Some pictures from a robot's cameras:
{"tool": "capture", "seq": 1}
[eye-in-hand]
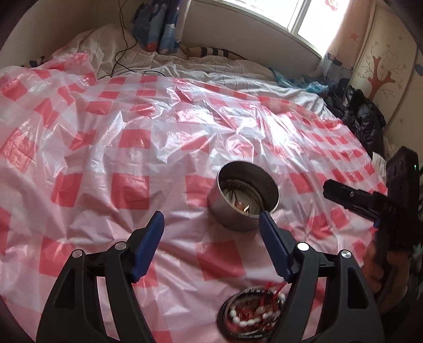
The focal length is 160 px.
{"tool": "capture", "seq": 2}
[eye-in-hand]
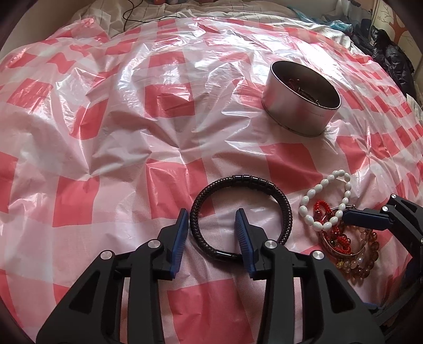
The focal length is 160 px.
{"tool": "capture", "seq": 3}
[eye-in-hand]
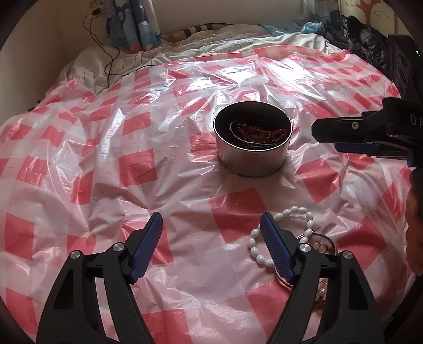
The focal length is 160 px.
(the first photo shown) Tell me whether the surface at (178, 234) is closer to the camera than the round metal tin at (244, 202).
yes
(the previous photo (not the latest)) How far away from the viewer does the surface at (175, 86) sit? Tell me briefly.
Roughly 17.6 centimetres from the viewpoint.
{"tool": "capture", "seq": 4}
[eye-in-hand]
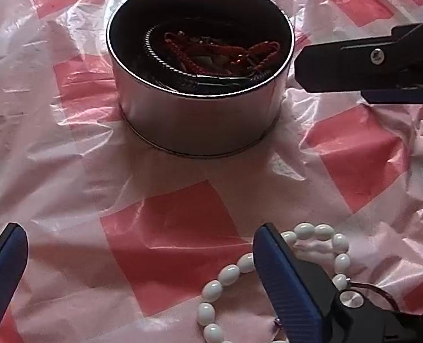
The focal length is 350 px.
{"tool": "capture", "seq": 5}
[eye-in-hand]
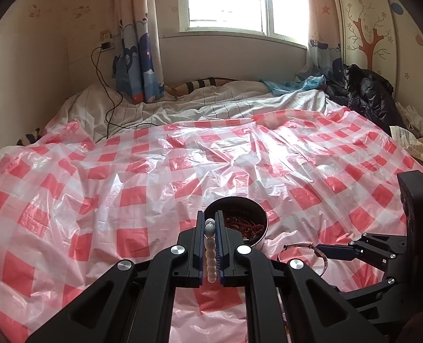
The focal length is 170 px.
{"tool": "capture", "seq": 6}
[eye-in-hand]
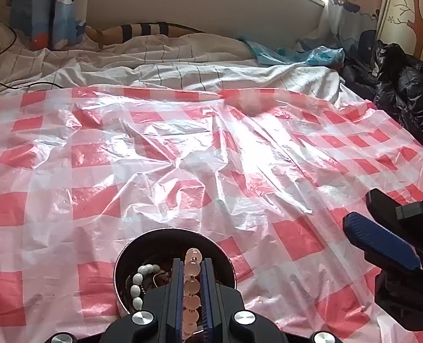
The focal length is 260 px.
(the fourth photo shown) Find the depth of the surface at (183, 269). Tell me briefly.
That's 14.8 centimetres.
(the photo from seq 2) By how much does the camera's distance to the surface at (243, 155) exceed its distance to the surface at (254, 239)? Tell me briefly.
6.4 centimetres.
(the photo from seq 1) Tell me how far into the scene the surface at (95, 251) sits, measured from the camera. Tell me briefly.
Looks like 14.3 centimetres.
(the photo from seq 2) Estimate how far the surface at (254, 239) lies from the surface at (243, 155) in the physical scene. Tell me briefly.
I get 8.3 centimetres.
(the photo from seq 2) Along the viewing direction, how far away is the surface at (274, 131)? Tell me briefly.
I'd say 16.2 centimetres.
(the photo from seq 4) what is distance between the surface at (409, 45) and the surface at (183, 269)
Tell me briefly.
That's roughly 12.4 centimetres.
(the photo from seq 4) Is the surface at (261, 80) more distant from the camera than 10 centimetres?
yes
